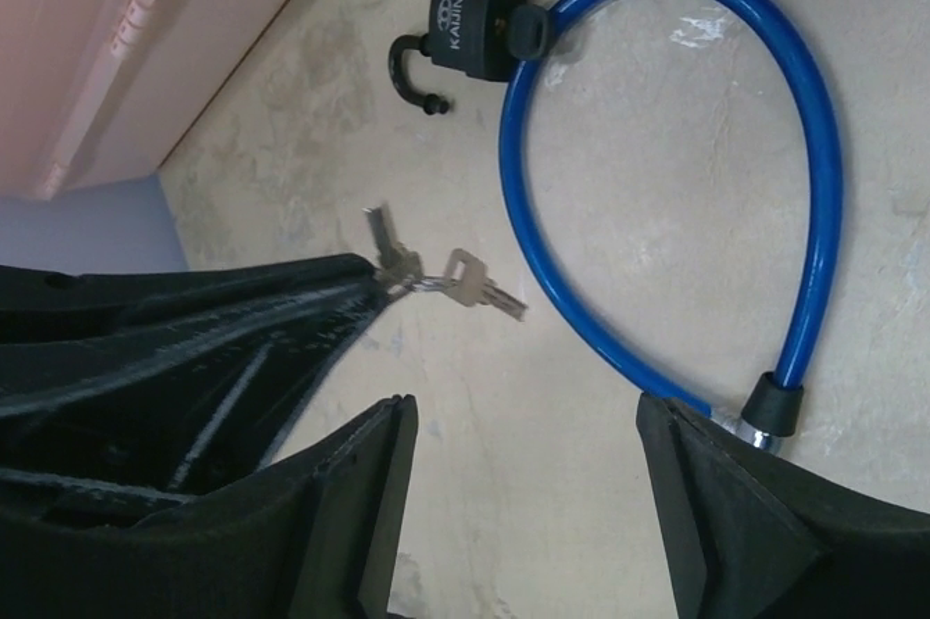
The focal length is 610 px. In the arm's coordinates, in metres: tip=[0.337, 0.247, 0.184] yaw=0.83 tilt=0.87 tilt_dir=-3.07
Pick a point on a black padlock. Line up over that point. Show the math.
Black padlock: pixel (492, 32)
Spot straight below the gripper: (774, 317)
Error right in the image: about -0.135 m
Error up in the image: about 0.136 m
Image right, in the arm's axes = (cos(yaw), sin(yaw)) = (cos(0.83), sin(0.83)) = (0.675, 0.738)
Image up, in the arm's axes = (-sin(yaw), cos(yaw)) = (-0.738, 0.675)
Move = error right * image right + error up * image up = -0.135 * (0.675, 0.738) + 0.136 * (-0.738, 0.675) = (-0.191, -0.008) m
New position = tip + move = (0.337, 0.247) + (-0.191, -0.008) = (0.146, 0.239) m
Length of the move = sqrt((-0.191)^2 + (-0.008)^2) = 0.191 m
Lined up already (within 0.02 m)? 0.191 >= 0.02, so no
